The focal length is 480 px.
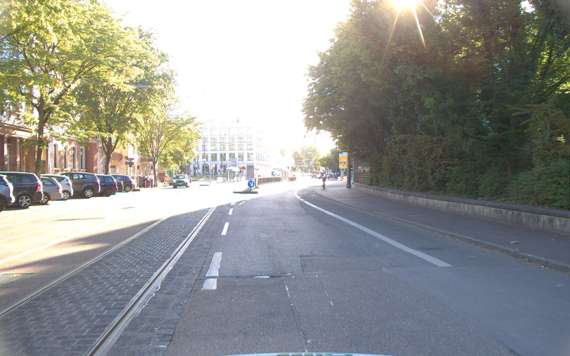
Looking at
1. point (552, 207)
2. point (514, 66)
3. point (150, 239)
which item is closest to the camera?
point (150, 239)

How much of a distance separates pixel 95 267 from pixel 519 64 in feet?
43.1

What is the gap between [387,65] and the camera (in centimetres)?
1649

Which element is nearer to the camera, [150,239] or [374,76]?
[150,239]

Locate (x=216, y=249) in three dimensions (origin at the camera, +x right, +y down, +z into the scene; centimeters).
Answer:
(-153, 149, 1005)

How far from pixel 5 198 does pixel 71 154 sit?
27058 mm

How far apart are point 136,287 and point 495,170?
1446 cm

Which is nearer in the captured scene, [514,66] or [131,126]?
[514,66]

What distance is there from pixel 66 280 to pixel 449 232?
9417mm

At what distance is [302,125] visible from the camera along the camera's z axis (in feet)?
125

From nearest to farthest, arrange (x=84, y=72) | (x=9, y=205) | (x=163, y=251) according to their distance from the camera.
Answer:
(x=163, y=251) → (x=9, y=205) → (x=84, y=72)

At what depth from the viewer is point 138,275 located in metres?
7.66

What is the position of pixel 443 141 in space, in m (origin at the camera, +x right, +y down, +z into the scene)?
(6.54, -1.34, 20.34)

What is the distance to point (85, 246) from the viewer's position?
10708 mm

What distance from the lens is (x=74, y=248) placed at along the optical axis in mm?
10328

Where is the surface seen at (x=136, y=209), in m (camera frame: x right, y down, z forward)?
(-7.13, 1.52, 22.34)

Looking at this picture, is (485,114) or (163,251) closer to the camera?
(163,251)

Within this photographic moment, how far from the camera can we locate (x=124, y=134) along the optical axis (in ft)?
126

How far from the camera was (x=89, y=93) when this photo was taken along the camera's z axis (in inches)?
1456

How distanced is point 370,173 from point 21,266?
33661 mm

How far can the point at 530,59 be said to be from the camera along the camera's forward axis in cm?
1627

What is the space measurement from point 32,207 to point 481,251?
22155mm

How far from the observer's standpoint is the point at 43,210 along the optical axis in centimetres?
2313
